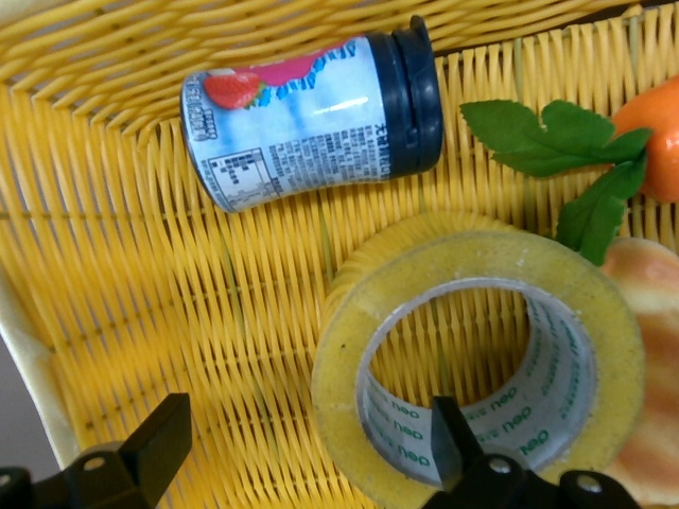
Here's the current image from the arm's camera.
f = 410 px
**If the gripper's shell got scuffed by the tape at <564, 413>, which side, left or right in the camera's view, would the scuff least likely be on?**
Left

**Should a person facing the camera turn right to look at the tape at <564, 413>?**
No

